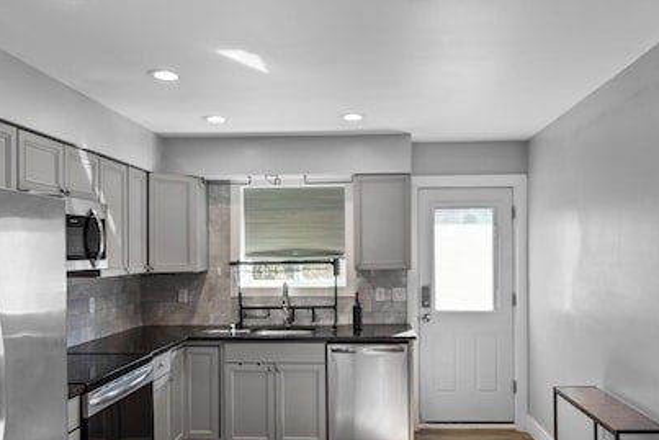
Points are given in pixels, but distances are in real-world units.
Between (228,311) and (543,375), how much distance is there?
265 centimetres

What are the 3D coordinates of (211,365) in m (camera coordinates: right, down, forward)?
(-0.88, 1.10, 4.17)

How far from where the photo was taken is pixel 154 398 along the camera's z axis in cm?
356

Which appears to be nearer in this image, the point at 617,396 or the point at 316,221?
the point at 617,396

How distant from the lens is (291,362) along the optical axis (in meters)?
4.12

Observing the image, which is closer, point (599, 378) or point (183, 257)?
point (599, 378)

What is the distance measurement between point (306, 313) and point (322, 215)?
2.81ft

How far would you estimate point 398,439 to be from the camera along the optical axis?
4.03 m

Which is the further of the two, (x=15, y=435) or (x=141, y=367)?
(x=141, y=367)

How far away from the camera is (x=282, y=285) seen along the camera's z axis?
15.8 feet

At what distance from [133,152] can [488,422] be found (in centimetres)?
364

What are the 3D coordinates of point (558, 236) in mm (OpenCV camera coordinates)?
(1656, 121, 3965)

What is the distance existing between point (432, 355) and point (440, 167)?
165cm

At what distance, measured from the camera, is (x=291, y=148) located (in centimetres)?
456

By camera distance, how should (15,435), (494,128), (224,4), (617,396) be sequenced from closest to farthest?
(15,435), (224,4), (617,396), (494,128)

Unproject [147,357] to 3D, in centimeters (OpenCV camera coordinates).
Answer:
(-107, 82, 329)

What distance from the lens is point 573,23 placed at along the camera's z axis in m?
2.33

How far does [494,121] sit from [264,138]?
5.95ft

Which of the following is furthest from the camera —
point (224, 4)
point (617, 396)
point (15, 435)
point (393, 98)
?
point (393, 98)

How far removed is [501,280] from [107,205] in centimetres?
318

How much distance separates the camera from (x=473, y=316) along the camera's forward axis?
4.76 m

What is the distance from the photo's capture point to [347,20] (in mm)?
2312

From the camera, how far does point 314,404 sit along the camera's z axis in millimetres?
4093
